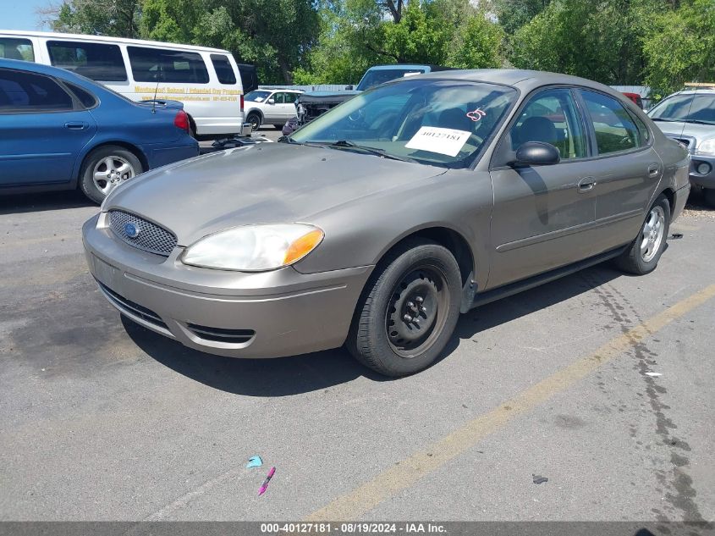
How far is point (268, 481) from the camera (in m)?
2.67
